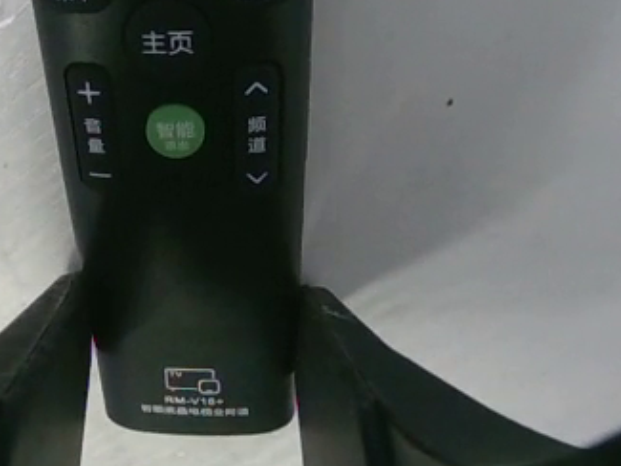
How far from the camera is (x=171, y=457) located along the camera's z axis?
0.595 feet

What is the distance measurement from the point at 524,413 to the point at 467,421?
0.349 ft

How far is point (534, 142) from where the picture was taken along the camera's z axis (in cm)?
13.6

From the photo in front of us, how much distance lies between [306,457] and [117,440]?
6.3 centimetres

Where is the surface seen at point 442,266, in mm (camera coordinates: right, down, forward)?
(25, 6, 152)

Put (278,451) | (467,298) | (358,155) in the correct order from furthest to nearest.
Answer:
(278,451) → (467,298) → (358,155)

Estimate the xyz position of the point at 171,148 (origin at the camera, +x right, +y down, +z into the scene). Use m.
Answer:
(-0.021, -0.013, 0.112)

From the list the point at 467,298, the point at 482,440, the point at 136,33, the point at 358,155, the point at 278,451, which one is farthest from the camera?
the point at 278,451

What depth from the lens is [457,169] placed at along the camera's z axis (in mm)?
138

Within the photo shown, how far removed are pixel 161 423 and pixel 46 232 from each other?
45mm

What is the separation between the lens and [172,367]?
0.142m

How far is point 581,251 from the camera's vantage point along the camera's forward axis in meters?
0.153

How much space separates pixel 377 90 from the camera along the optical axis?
127 mm

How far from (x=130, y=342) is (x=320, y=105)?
2.19 inches

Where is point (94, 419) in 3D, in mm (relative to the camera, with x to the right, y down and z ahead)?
(-50, 43, 171)

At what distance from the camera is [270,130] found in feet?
0.371

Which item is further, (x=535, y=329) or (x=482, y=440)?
(x=535, y=329)

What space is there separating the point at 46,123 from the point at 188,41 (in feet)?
0.118

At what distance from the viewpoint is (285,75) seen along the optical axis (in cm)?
10.9

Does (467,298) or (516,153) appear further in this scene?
(467,298)

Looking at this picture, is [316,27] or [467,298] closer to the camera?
[316,27]

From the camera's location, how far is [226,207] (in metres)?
0.120

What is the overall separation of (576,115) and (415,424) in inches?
2.94
